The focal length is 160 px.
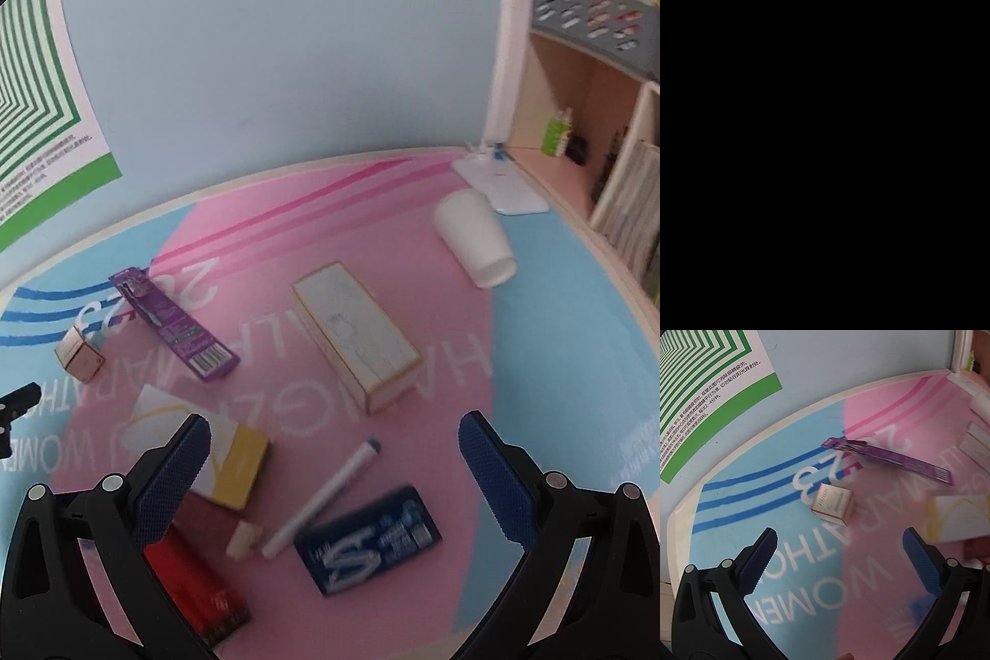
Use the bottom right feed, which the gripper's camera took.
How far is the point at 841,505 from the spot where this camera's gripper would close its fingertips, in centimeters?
6.3

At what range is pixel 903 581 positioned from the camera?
167 millimetres

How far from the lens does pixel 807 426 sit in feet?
1.075

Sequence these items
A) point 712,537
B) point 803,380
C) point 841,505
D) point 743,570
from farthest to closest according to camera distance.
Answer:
point 803,380 → point 712,537 → point 841,505 → point 743,570

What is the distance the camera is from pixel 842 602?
178mm

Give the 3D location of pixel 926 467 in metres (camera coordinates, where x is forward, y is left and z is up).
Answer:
(0.211, -0.162, 0.044)

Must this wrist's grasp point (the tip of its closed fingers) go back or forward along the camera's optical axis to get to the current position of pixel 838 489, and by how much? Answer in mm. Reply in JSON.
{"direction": "forward", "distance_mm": 70}

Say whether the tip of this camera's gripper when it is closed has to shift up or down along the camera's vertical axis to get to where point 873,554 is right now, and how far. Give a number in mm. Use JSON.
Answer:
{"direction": "down", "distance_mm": 51}

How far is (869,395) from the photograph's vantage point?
1.061 feet

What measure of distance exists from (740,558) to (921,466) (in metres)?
0.256

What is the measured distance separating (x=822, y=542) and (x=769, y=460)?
20.7 centimetres

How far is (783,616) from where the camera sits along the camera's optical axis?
186mm

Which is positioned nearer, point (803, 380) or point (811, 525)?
point (811, 525)

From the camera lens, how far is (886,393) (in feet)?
1.037

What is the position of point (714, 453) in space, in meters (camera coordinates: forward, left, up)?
(0.362, 0.326, 0.117)

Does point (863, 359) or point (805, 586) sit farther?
point (863, 359)

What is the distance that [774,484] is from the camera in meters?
0.286

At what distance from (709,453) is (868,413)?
1.448 ft

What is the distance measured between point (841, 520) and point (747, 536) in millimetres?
184

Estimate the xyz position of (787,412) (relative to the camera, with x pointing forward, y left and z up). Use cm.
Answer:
(37.0, 10.6, 21.9)

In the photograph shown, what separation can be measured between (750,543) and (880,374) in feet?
1.795

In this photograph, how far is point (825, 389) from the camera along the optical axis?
350 mm

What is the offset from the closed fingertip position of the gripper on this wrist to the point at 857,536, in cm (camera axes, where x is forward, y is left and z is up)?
(7.9, -3.1, -2.9)

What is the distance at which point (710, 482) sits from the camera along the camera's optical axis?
361 mm

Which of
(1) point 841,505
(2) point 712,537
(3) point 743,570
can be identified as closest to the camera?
(3) point 743,570

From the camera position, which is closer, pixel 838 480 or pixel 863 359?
pixel 838 480

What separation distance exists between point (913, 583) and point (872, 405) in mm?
360
